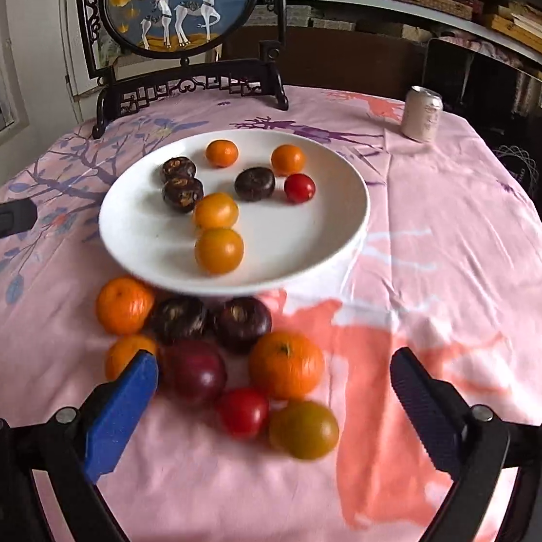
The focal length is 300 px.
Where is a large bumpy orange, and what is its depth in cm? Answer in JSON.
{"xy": [284, 364], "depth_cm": 15.4}
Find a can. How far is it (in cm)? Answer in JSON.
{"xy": [421, 103], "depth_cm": 38.8}
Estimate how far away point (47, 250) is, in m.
0.26
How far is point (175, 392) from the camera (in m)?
0.15
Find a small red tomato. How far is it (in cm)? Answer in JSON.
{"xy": [243, 409], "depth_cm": 14.5}
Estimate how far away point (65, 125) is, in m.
1.10
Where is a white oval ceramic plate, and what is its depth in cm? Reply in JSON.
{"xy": [289, 239], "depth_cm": 25.9}
